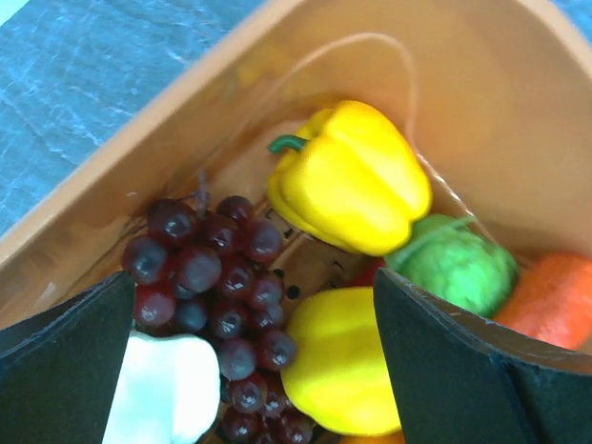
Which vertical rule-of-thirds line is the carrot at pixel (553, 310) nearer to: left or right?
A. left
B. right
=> B
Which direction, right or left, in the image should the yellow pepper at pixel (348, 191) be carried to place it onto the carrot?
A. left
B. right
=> B
